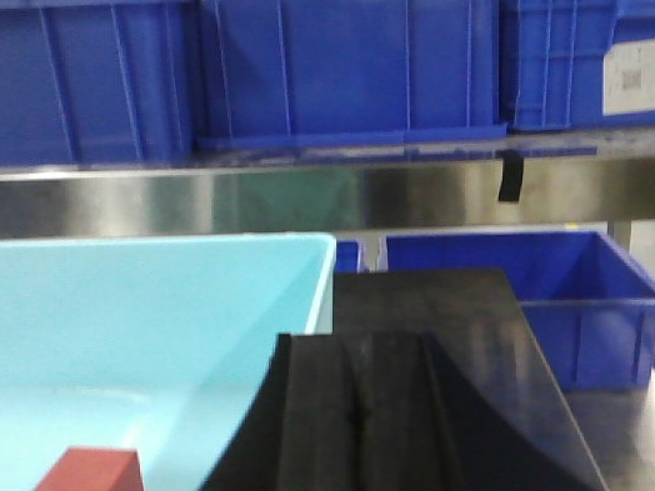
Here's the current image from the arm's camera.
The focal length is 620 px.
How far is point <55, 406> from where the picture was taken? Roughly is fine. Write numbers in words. Thirty-nine centimetres
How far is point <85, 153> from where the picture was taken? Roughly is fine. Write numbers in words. Sixty-one centimetres
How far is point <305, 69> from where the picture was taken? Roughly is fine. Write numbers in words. Sixty-seven centimetres
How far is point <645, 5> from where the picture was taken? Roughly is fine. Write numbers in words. Sixty-one centimetres
